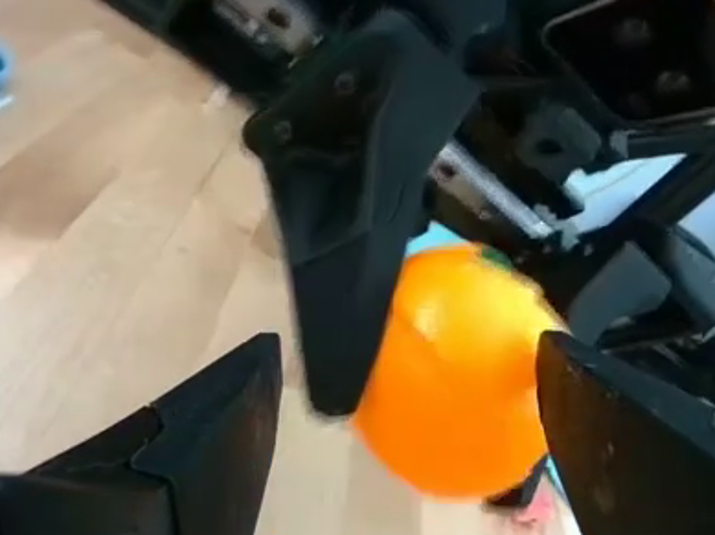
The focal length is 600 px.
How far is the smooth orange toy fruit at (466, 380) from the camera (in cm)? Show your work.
True span ~ 5.0 cm
Opposite edges: (430, 492), (504, 269)
Span in pixels = sqrt((504 - 430)**2 + (492 - 269)**2) = 235 px
Distance = focal length * true span / span in pixels = 600 * 5.0 / 235 = 12.8 cm
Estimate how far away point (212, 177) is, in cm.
42.9
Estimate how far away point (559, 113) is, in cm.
16.0
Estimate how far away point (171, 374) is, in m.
0.289
